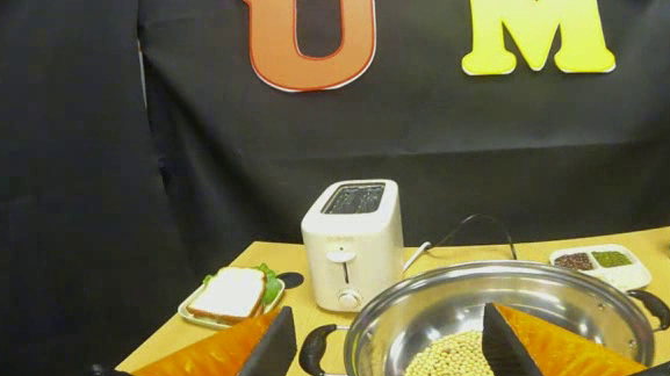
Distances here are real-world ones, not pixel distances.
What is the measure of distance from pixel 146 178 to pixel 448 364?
2.315 ft

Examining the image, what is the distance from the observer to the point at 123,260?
683 mm

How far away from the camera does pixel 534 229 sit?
69.5cm

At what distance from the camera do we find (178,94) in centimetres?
74.9

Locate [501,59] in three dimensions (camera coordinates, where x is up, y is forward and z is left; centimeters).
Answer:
(28.8, 64.2, -32.6)

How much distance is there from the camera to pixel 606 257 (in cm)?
48.2

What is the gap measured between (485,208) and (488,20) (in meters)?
0.439

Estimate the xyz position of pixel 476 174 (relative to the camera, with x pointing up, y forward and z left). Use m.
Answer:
(0.027, 0.695, -0.279)

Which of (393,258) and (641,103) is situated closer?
(393,258)

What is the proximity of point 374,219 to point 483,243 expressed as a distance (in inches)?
14.89

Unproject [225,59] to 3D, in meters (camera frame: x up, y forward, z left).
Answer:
(0.303, 0.730, 0.244)

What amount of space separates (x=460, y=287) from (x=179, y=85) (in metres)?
0.717

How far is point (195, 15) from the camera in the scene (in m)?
0.713

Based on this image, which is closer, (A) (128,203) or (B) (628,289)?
(B) (628,289)

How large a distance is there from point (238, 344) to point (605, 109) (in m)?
0.791

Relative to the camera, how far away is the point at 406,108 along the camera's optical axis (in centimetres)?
70.2

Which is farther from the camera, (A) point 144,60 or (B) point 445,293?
(A) point 144,60

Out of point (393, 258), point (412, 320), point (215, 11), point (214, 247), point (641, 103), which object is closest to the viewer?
point (412, 320)

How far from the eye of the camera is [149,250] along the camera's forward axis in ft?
2.417

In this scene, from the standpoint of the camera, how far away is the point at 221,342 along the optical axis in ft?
0.396

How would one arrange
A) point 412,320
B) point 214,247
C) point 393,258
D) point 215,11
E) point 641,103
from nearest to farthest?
point 412,320 → point 393,258 → point 641,103 → point 215,11 → point 214,247

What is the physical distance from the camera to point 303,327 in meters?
0.473

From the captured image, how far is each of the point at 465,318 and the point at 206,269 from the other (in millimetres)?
701
